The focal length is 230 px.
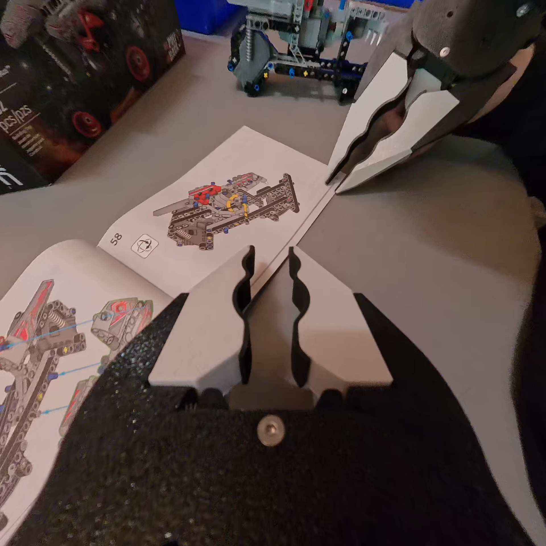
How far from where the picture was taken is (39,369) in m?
0.13

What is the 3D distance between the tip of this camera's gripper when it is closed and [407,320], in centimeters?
11.3

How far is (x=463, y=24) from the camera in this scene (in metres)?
0.16

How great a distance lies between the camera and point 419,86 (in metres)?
0.19

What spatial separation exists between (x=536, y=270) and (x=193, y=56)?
0.46 m

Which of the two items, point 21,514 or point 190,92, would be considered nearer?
point 21,514

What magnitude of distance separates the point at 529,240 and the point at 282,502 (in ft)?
0.97

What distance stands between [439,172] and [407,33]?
0.413 ft

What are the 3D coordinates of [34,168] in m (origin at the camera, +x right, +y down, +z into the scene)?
(-0.196, -0.086, 0.188)

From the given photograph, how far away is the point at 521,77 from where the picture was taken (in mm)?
201

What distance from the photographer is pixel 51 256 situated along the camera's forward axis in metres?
0.15

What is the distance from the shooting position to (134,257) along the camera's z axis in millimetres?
173

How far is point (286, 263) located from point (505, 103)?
10.37 inches

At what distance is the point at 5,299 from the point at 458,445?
0.23m

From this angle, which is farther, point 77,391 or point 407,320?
point 407,320

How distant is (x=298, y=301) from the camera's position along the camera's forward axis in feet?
0.35

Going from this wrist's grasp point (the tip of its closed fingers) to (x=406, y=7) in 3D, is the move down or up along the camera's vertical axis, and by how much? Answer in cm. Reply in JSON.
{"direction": "up", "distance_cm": 48.8}

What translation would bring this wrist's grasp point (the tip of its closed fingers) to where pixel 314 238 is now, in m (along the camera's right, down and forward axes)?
(0.035, -0.015, 0.044)

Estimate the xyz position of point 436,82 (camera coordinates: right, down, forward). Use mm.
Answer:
(130, -151, 182)

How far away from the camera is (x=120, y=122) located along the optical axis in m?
0.24

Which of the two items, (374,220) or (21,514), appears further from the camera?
(374,220)

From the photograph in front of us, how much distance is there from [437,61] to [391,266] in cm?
15.3

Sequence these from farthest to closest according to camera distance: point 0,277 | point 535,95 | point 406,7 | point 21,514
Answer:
point 406,7 → point 535,95 → point 0,277 → point 21,514

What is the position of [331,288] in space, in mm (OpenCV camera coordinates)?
(25, 7, 99)

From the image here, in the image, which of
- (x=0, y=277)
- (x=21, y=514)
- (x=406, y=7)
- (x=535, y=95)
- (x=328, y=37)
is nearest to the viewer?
(x=21, y=514)

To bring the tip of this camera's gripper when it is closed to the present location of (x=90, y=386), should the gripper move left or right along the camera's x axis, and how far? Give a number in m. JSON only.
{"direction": "left", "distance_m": 0.105}

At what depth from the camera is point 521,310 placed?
0.586ft
